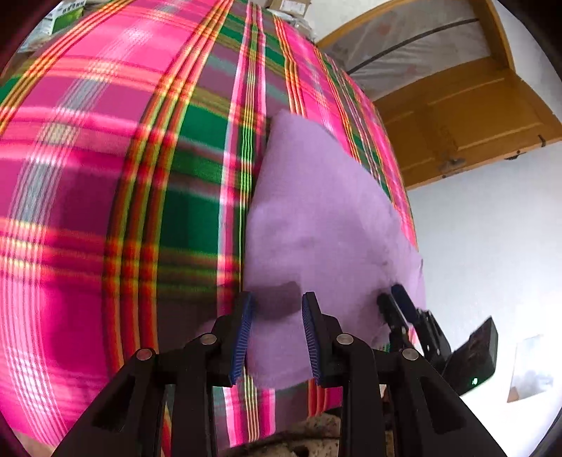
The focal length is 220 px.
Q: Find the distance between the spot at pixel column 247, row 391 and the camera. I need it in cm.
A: Roughly 11.7 cm.
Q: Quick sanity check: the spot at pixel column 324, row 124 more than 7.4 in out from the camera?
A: Yep.
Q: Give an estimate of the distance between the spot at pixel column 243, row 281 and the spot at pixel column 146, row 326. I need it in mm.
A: Roughly 66 mm.
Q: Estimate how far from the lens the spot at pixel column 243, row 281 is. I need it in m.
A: Roughly 0.135 m.
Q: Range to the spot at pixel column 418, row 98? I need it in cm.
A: Roughly 116.3 cm.
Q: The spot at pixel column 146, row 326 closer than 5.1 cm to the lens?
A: Nope.
